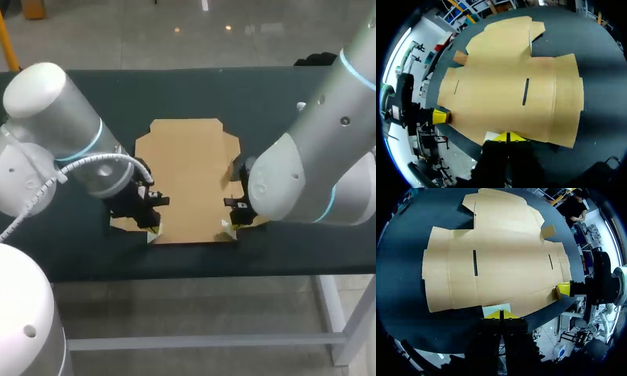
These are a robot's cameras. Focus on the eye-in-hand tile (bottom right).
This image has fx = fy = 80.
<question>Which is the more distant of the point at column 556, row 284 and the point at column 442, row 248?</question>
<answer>the point at column 556, row 284</answer>
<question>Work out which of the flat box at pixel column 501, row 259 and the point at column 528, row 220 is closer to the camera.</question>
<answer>the flat box at pixel column 501, row 259</answer>
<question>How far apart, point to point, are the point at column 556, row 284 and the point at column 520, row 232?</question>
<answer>6.4 inches</answer>
